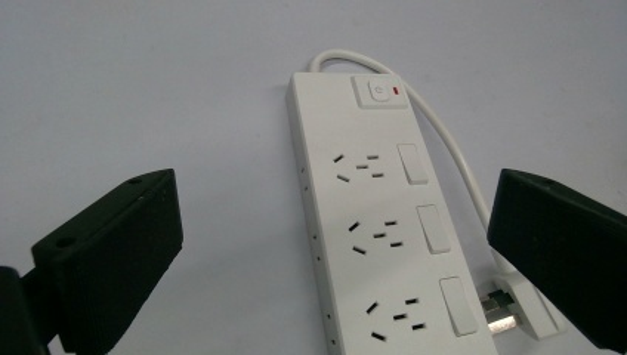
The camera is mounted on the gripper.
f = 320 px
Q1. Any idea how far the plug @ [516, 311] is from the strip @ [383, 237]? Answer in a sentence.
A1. distance from the plug @ [516, 311] to the strip @ [383, 237] is roughly 3.7 inches

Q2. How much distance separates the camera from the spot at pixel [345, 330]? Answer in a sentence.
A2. From the viewpoint of this photo, the spot at pixel [345, 330] is 6.3 inches away.

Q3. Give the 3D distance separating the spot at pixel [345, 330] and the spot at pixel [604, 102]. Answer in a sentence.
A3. In the real scene, the spot at pixel [345, 330] and the spot at pixel [604, 102] are separated by 14.1 inches, point to point.

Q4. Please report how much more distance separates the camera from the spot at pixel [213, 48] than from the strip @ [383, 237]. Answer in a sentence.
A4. The additional distance from the camera to the spot at pixel [213, 48], beyond the strip @ [383, 237], is 2.4 inches.

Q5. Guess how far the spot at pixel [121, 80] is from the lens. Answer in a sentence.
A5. The distance from the camera to the spot at pixel [121, 80] comes out to 8.6 inches.

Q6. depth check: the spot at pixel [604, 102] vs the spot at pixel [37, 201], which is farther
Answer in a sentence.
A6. Of the spot at pixel [604, 102] and the spot at pixel [37, 201], the more remote from the camera is the spot at pixel [604, 102].

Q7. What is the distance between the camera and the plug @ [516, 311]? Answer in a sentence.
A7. The plug @ [516, 311] is at a depth of 7.5 inches.

